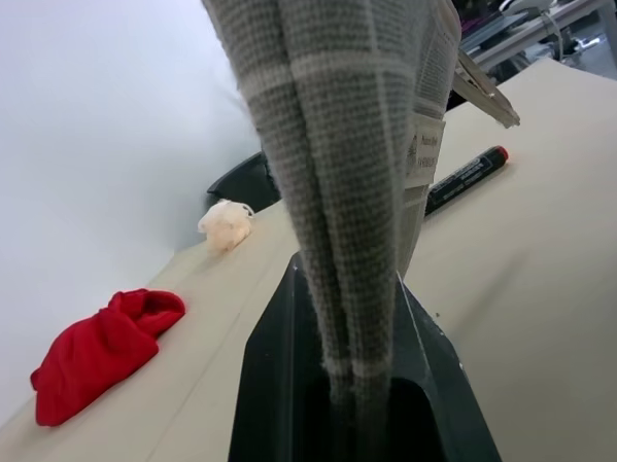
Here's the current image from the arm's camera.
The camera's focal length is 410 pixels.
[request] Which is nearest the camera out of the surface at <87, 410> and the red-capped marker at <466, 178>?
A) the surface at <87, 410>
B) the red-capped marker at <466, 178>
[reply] B
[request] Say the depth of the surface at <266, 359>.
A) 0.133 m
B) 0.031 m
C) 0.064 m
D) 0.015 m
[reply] C
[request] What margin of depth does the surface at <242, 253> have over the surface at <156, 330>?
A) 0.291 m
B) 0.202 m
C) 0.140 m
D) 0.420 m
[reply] C
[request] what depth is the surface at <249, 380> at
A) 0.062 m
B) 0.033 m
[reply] A
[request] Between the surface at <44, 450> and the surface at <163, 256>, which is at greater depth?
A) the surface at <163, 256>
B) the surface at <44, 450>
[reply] A
